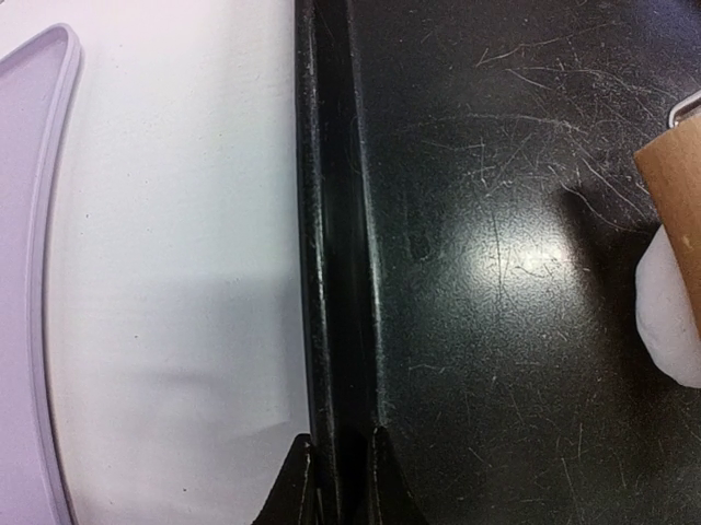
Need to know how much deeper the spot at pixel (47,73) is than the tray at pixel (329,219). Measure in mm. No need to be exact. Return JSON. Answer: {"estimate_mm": 47}
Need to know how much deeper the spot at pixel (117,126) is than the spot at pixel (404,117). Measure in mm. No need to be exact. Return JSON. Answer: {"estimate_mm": 23}
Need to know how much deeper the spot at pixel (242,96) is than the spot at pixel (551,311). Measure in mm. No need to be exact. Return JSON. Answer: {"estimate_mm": 27}
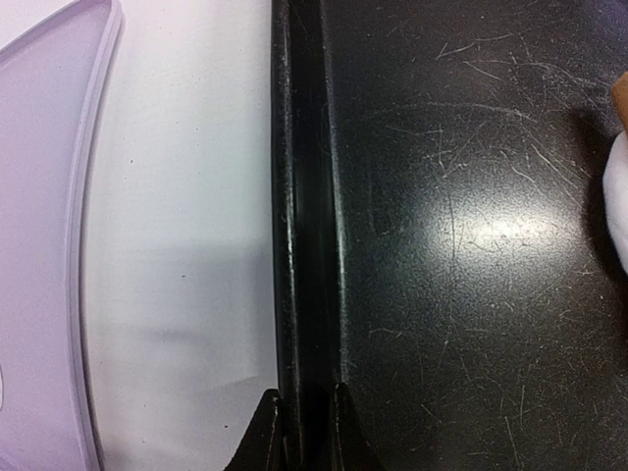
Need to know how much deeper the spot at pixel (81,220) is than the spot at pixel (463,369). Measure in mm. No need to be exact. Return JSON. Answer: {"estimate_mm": 39}
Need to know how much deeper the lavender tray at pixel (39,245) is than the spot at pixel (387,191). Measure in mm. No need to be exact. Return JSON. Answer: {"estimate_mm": 31}
